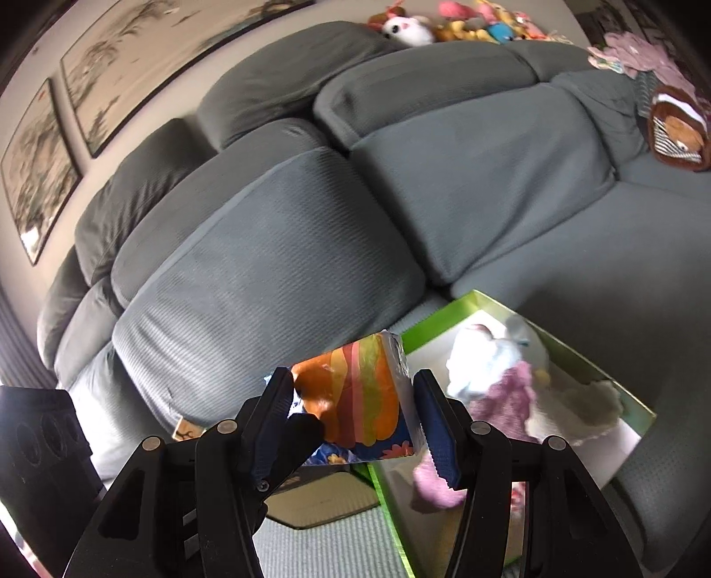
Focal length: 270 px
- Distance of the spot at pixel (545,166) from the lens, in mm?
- 399 mm
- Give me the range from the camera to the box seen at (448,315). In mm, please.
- 319 mm
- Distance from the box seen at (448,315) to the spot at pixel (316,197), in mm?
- 261 mm
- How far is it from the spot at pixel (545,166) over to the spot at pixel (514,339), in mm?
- 424 mm
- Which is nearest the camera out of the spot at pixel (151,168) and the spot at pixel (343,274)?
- the spot at pixel (343,274)
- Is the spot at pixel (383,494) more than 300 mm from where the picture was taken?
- no
